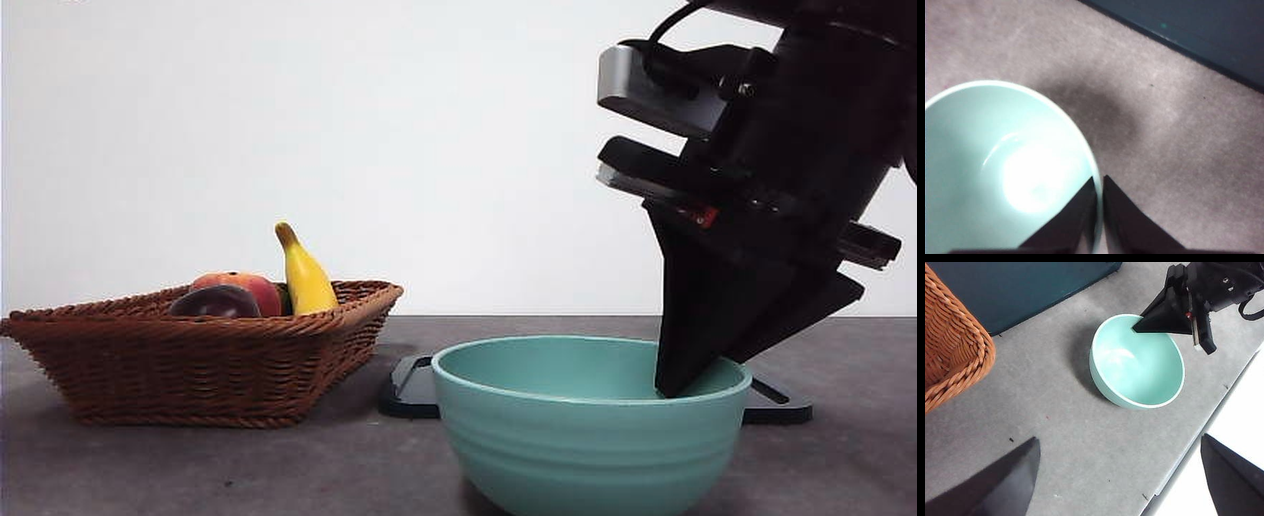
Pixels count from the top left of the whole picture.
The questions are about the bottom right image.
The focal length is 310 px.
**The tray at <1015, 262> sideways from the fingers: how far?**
The left/right gap between the gripper fingers and the tray at <1015, 262> measures 0.141 meters to the left.

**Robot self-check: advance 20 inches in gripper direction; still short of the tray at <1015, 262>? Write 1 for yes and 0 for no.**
0

